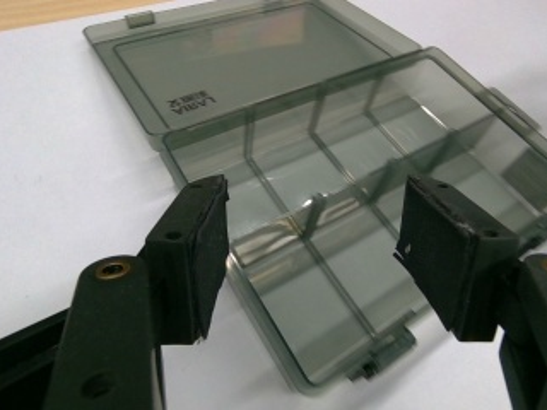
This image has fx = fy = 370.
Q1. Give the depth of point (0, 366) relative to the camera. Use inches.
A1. 2.5 in

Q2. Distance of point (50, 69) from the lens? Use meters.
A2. 0.251 m

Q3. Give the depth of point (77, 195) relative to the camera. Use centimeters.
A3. 20.4 cm

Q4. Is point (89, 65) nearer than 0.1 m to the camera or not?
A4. no

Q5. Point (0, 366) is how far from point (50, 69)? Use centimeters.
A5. 24.3 cm

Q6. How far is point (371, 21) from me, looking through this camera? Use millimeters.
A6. 328 mm

